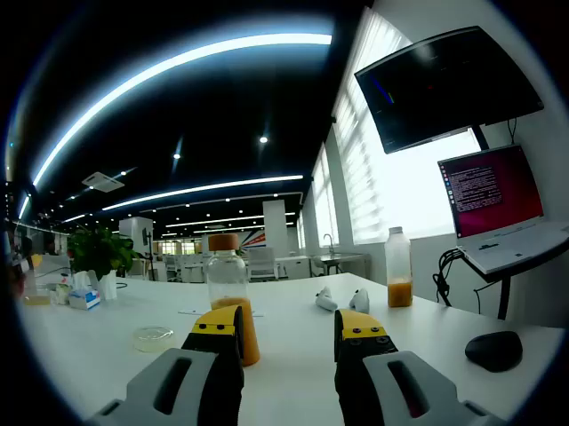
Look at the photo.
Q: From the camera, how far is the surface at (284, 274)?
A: The surface at (284, 274) is at a depth of 306.4 centimetres.
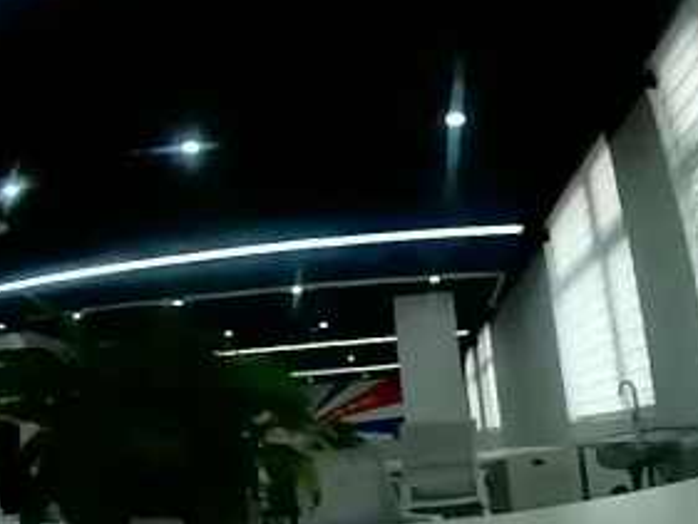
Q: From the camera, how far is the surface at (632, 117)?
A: The surface at (632, 117) is at a depth of 280.8 centimetres.
